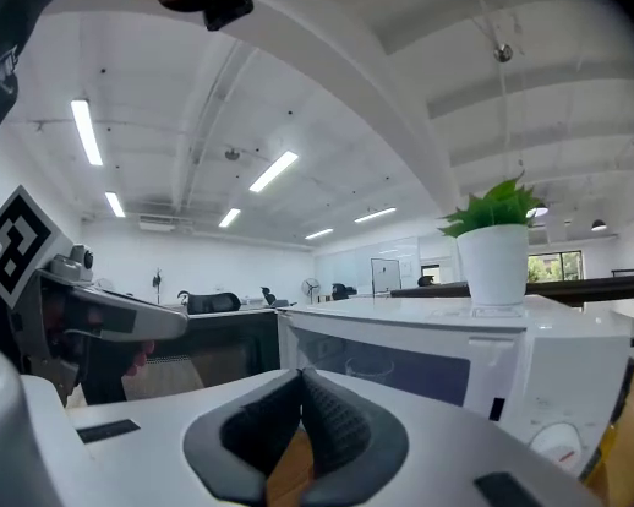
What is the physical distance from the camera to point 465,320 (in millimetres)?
158

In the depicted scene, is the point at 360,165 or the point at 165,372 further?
the point at 360,165

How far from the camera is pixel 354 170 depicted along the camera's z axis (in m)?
4.626

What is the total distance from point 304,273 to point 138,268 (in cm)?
584.9

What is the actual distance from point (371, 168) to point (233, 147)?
3387 mm

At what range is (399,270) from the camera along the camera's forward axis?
5.885m

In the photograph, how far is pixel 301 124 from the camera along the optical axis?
305.4cm

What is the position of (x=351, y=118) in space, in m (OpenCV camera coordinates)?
(0.646, -2.422, 2.995)

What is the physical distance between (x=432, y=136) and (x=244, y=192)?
4780mm

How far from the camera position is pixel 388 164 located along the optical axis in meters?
4.404

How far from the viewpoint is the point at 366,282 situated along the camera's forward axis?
650.8 cm

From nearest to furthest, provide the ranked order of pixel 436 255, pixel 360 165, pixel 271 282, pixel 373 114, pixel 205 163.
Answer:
1. pixel 373 114
2. pixel 205 163
3. pixel 360 165
4. pixel 436 255
5. pixel 271 282

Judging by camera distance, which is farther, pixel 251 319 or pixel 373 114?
pixel 373 114

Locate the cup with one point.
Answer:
(369, 365)

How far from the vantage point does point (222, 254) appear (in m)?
5.861

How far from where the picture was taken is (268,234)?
6.803 meters

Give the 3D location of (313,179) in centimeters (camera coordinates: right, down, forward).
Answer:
(-6.0, -185.5, 455.4)

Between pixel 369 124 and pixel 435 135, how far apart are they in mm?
3131
